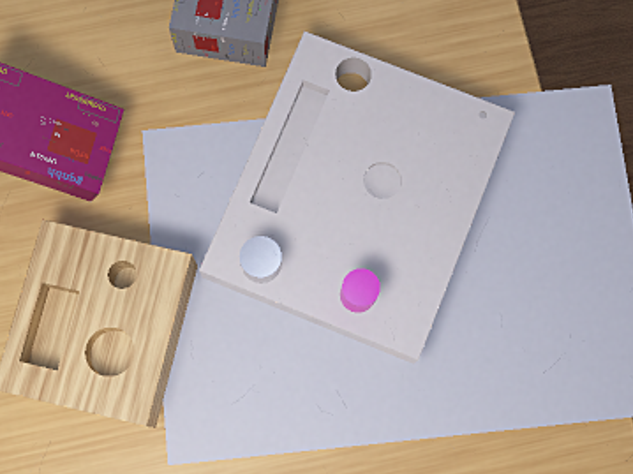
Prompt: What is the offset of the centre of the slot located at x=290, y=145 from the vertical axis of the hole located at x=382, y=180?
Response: 78 mm.

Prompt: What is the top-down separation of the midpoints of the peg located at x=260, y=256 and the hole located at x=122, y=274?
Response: 104 mm.

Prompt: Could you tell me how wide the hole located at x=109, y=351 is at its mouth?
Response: 37 mm.

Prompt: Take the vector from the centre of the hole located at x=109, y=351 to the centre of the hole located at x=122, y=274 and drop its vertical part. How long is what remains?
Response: 59 mm.

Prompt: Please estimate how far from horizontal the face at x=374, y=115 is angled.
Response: 0 deg.

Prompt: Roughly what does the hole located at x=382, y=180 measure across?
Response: 30 mm.

